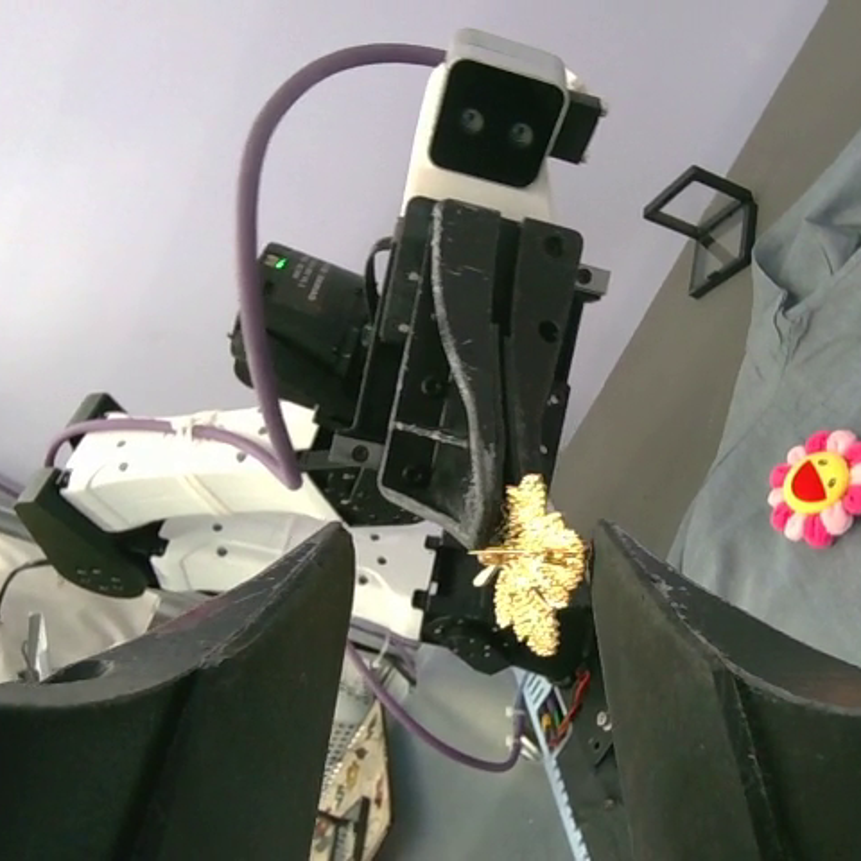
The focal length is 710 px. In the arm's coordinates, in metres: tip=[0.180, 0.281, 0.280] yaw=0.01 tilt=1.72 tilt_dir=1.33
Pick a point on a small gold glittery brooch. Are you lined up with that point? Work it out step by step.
Small gold glittery brooch: at (535, 569)
Spot straight below the gripper: (529, 558)
Error right in the image ≈ 0.000 m
Error up in the image ≈ -0.002 m
Image right, in the arm's axes = (cos(yaw), sin(yaw)) = (cos(0.01), sin(0.01)) = (1.000, 0.010)
Image up, in the arm's axes = (-sin(yaw), cos(yaw)) = (-0.010, 1.000)
Move = error right × image right + error up × image up = 0.000 × (1.000, 0.010) + (-0.002) × (-0.010, 1.000) = (0.000, -0.002) m
Target = tip + move = (0.180, 0.281) + (0.000, -0.002) = (0.180, 0.279) m
Length of the move = √(0.000² + (-0.002)²) = 0.002 m
Lined up (within 0.02 m)? 0.002 < 0.02, so yes
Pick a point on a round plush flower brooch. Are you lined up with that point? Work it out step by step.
Round plush flower brooch: at (826, 479)
Spot straight below the gripper: (529, 558)
Error right in the image ≈ -0.014 m (measured in the arm's xy plane; from this camera angle, the point appears right of the landing spot)
Error up in the image ≈ 0.203 m
Image right, in the arm's axes = (cos(yaw), sin(yaw)) = (cos(0.01), sin(0.01)) = (1.000, 0.010)
Image up, in the arm's axes = (-sin(yaw), cos(yaw)) = (-0.010, 1.000)
Move = error right × image right + error up × image up = -0.014 × (1.000, 0.010) + 0.203 × (-0.010, 1.000) = (-0.016, 0.203) m
Target = tip + move = (0.180, 0.281) + (-0.016, 0.203) = (0.164, 0.484) m
Length of the move = √((-0.016)² + 0.203²) = 0.204 m
Lined up (within 0.02 m)? 0.204 ≥ 0.02, so no
